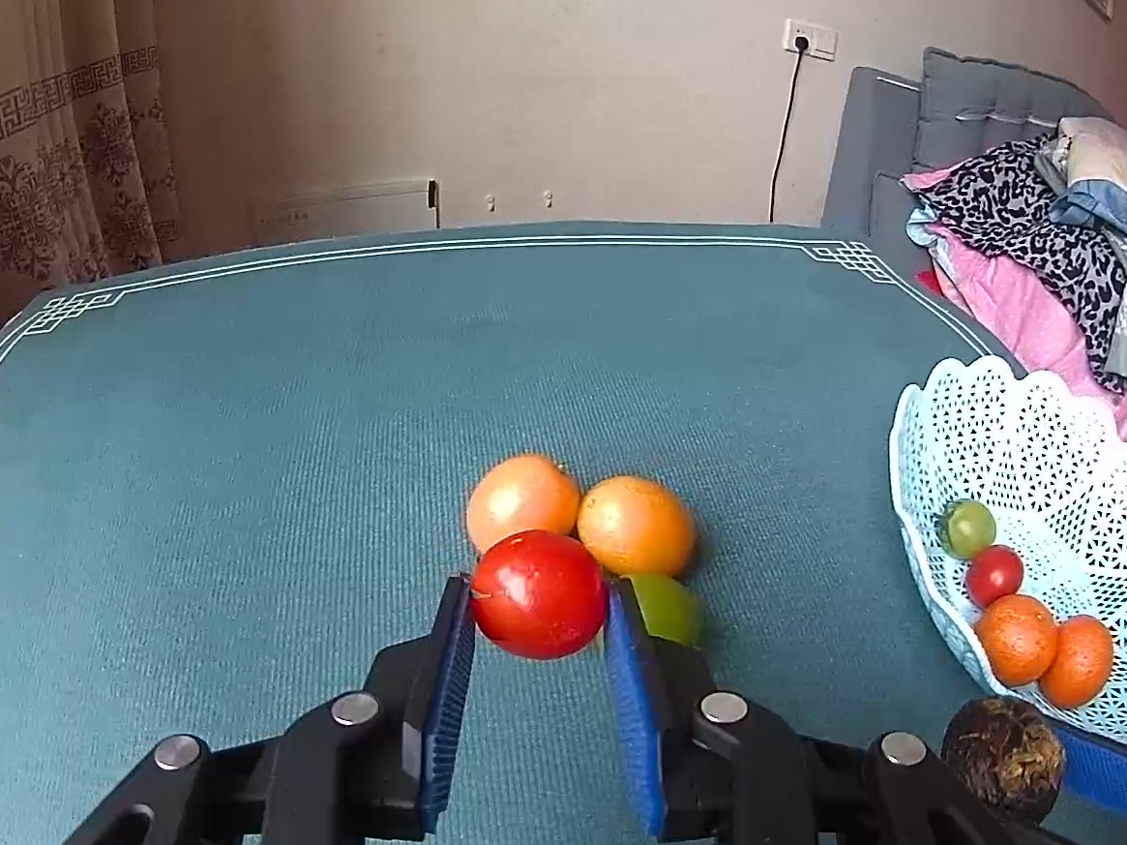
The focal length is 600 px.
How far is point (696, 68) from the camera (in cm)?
117.9
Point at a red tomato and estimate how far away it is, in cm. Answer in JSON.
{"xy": [538, 589], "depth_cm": 11.1}
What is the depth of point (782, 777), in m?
0.063
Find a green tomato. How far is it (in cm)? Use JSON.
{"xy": [967, 528], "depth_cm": 20.9}
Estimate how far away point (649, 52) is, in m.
1.137
